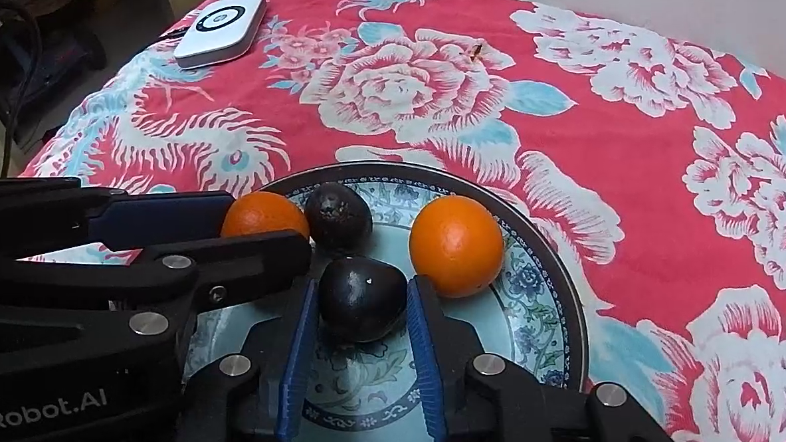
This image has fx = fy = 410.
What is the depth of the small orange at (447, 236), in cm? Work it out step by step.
Physical size ≈ 3.2 cm
Endpoints: (420, 209), (492, 281)
Size in the image = √((492 − 420)² + (281 − 209)²) = 102 px
Distance = focal length × physical size / size in the image = 410 × 3.2 / 102 = 12.9 cm
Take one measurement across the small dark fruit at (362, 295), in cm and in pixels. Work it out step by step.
Physical size ≈ 2.7 cm
Endpoints: (360, 342), (364, 256)
Size in the image = √((364 − 360)² + (342 − 256)²) = 86 px
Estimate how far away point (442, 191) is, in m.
0.156
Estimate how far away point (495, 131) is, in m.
0.191
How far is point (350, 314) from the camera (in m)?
0.116
